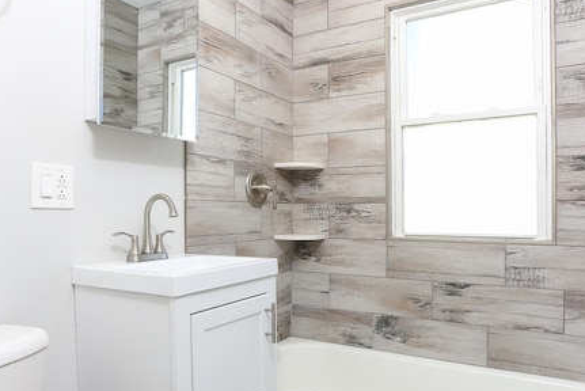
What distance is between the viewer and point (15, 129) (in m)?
1.19

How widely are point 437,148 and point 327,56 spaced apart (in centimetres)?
79

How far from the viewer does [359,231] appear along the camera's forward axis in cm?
235

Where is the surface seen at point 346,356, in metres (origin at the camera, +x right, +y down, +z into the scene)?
(0.28, 0.85, 2.30)

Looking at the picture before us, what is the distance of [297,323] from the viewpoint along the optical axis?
2511mm

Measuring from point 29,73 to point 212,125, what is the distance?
819mm

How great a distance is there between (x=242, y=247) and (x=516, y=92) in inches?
57.5

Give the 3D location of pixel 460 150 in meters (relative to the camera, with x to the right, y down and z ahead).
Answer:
(0.83, -0.22, 2.20)

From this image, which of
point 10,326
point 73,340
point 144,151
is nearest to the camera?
point 10,326

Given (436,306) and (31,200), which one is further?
(436,306)

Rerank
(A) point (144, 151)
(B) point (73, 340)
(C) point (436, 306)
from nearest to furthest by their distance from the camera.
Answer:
1. (B) point (73, 340)
2. (A) point (144, 151)
3. (C) point (436, 306)

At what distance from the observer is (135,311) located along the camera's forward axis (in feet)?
3.87

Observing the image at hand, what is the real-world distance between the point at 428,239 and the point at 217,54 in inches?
52.4

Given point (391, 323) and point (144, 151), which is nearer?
point (144, 151)

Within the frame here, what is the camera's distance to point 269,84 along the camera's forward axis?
7.77ft

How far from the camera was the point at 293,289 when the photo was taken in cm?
252

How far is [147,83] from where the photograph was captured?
61.2 inches

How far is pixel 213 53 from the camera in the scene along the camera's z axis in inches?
78.0

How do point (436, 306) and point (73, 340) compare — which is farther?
point (436, 306)

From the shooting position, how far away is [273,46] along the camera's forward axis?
2.41 m

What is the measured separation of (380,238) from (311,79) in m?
0.97

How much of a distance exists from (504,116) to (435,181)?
430 millimetres

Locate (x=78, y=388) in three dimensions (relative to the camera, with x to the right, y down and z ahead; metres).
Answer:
(-0.66, 0.60, 1.31)
